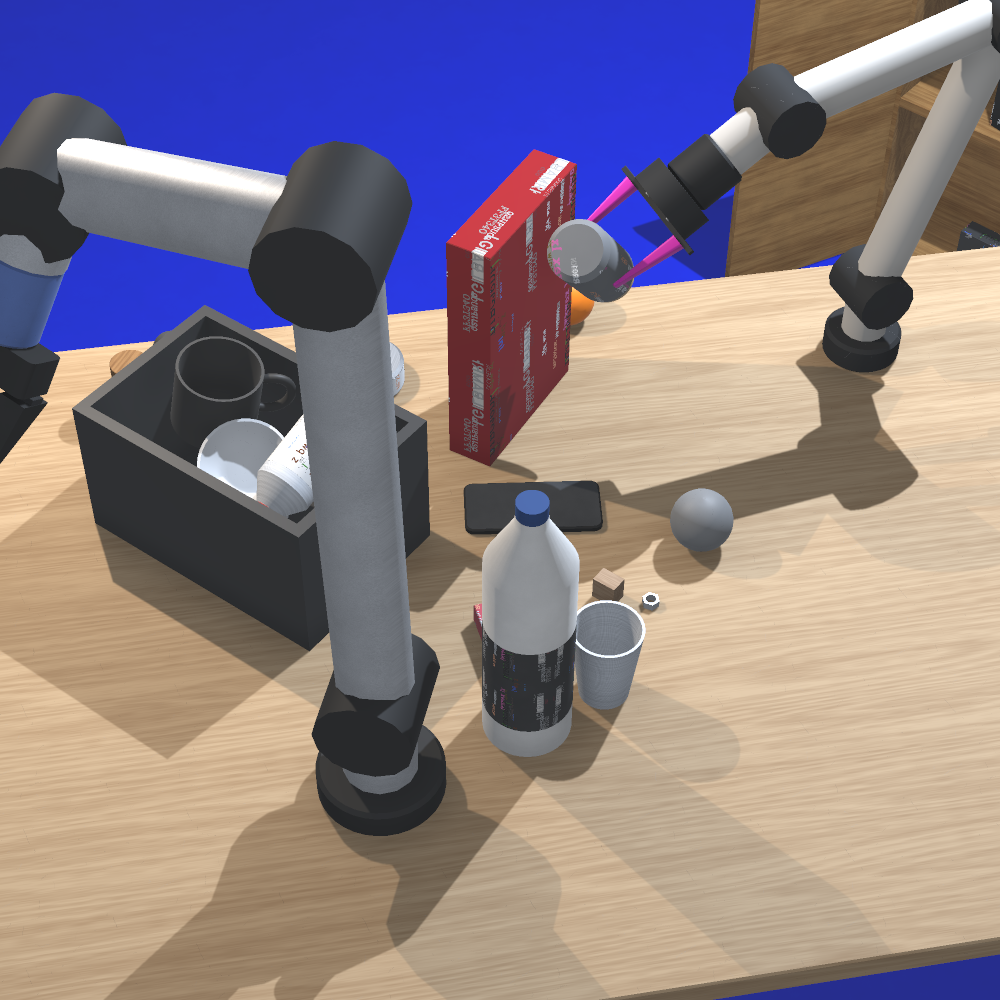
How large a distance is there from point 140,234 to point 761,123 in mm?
744

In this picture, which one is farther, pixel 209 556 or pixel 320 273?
pixel 209 556

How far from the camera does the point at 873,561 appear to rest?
2.13 metres

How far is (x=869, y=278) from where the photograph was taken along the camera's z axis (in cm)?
226.2

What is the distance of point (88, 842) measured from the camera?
1.88 m

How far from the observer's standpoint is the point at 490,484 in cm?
219.7

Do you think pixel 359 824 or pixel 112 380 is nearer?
pixel 359 824

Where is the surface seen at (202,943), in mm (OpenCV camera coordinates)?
(-267, 398, 1808)

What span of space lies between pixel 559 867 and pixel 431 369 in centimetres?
69.4

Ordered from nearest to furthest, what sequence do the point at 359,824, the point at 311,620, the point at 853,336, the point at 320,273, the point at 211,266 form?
the point at 320,273, the point at 359,824, the point at 311,620, the point at 853,336, the point at 211,266

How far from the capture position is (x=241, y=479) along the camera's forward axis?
205.7 cm

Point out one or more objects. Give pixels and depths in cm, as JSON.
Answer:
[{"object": "cup", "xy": [607, 652], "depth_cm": 200.9}, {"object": "jar", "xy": [589, 260], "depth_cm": 200.8}]

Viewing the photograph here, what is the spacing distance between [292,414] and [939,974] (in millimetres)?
1243

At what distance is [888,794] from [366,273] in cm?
82.6

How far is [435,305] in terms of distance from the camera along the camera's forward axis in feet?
12.10

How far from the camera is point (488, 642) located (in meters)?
1.86

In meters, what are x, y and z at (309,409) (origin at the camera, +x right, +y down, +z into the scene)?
(-0.146, -0.069, 1.543)

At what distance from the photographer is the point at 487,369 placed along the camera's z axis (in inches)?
83.63
